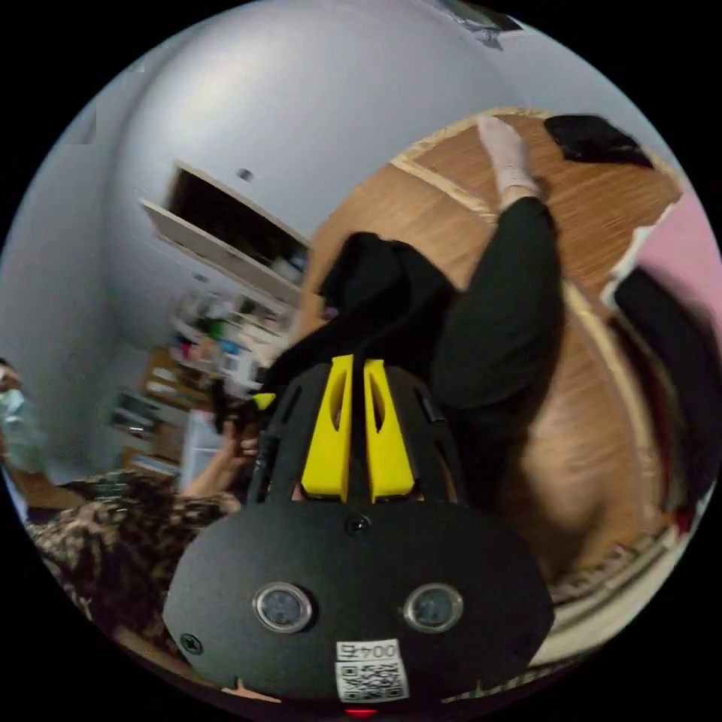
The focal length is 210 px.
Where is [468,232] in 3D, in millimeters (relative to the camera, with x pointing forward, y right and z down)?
(515, 315, -405)

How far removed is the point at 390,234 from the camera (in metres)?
0.806

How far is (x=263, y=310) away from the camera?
10.668ft

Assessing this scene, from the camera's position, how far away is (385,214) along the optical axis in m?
0.906

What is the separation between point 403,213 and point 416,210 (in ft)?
0.251

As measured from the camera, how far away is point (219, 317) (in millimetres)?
2829

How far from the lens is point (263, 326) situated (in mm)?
3188

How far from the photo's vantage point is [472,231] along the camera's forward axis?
1.658 feet

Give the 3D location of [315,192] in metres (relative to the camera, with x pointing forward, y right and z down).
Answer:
(1.799, -0.529, -1.883)

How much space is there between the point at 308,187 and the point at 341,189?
358mm

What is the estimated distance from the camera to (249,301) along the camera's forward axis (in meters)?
3.096

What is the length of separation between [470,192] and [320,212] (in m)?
2.072

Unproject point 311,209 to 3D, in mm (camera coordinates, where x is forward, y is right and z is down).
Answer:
(1984, -601, -1799)

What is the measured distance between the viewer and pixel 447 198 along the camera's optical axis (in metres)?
0.627

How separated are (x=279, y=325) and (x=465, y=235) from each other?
3.394 meters

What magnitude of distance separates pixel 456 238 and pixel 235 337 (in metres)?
3.438

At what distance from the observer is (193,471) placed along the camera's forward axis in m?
1.076

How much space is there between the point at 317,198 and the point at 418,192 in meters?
1.685
